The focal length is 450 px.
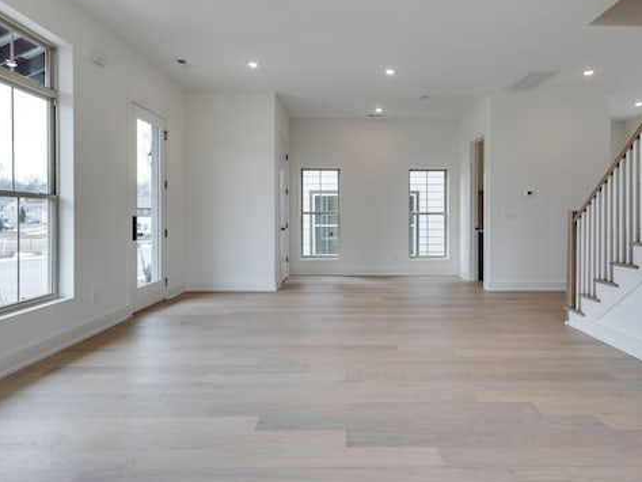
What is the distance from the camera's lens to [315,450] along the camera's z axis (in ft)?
6.67

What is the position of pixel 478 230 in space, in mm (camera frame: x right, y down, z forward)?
(2842, -195, 7890)

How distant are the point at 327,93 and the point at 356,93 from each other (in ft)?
1.43

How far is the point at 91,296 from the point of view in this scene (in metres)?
4.33

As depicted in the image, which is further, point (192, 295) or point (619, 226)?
point (192, 295)

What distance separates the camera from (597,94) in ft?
21.8

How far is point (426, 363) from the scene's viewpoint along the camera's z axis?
326cm

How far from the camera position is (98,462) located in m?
1.98

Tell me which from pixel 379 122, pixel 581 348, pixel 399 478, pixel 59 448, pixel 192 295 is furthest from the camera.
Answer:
pixel 379 122

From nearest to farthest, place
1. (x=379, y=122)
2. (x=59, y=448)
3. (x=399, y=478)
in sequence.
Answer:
(x=399, y=478)
(x=59, y=448)
(x=379, y=122)

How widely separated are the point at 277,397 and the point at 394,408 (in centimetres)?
70

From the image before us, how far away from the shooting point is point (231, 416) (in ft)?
7.93

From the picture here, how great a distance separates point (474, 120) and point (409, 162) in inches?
60.1

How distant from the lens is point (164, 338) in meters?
4.11

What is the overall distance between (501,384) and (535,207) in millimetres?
4749

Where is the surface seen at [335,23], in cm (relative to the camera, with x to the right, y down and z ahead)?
(15, -212, 438)

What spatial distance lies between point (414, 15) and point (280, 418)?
3.72 meters

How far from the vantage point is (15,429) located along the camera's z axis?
2.31 m

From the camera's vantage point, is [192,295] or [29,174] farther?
[192,295]

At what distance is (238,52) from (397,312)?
11.6 feet

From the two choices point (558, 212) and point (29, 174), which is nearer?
point (29, 174)

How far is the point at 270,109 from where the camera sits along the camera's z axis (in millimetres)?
6795

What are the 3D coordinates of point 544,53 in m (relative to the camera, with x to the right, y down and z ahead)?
(2.62, -2.19, 5.11)
